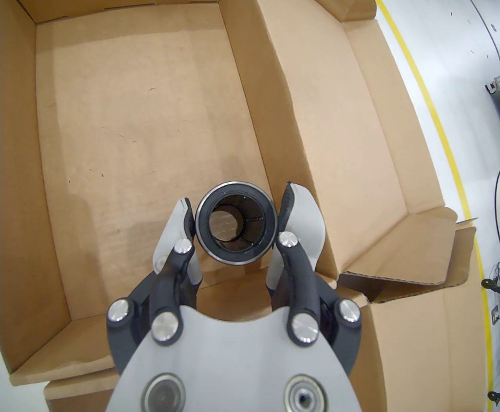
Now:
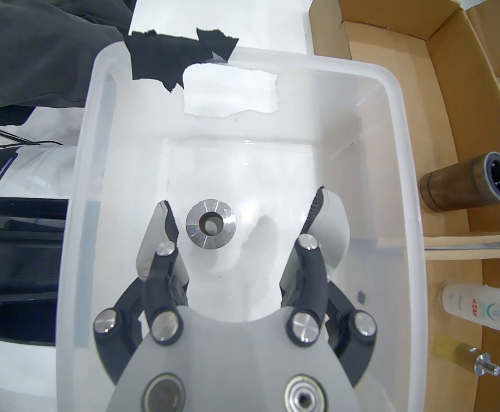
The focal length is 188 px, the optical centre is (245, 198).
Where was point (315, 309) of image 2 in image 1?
on the gripper
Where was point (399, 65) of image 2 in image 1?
[165, 54]
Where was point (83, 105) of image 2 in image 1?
out of view
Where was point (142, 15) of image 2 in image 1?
out of view
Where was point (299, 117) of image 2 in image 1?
out of view
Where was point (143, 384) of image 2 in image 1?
on the gripper
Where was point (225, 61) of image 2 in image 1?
out of view
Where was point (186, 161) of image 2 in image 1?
out of view
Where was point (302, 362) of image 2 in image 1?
on the gripper
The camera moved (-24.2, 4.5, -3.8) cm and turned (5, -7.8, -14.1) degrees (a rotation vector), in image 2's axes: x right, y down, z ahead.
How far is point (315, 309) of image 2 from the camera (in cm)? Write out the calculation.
In image 1: it moves with the camera, so can't triangulate
Depth ≈ 6.4 cm
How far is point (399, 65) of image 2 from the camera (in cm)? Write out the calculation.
In image 1: (165, 54)
Lens distortion: too large to triangulate
Depth ≈ 24.7 cm
